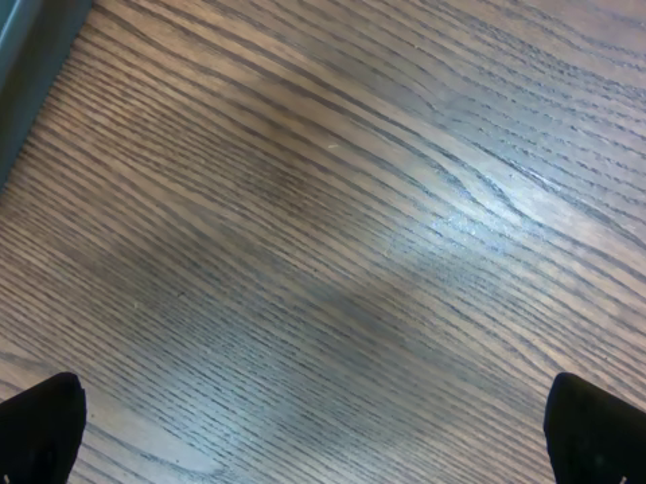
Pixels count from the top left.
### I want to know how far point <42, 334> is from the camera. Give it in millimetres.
183

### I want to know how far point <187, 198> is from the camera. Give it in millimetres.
172

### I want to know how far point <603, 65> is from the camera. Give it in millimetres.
157

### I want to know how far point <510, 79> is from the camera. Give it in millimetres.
160

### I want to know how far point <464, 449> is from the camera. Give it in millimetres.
176

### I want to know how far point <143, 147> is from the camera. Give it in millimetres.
171

